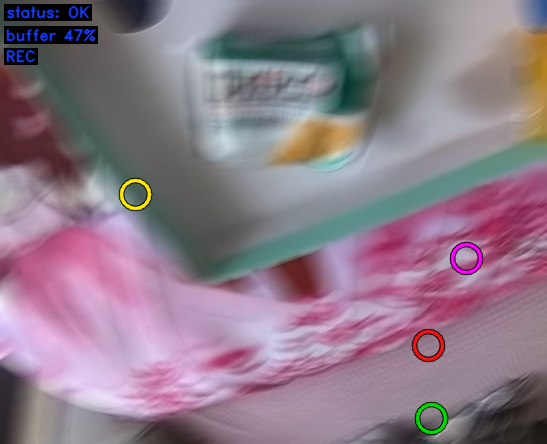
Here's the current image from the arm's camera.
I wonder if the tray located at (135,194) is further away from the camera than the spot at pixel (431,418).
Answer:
no
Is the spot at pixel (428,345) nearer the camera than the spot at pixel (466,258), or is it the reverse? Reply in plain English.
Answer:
The nearer to the camera, of the spot at pixel (428,345) and the spot at pixel (466,258), is the spot at pixel (466,258).
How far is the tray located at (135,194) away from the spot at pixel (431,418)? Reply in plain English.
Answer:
The distance separating the tray located at (135,194) and the spot at pixel (431,418) is roughly 17.1 in.
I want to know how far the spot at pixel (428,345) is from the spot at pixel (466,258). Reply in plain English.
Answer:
The direct distance between the spot at pixel (428,345) and the spot at pixel (466,258) works out to 4.8 in.
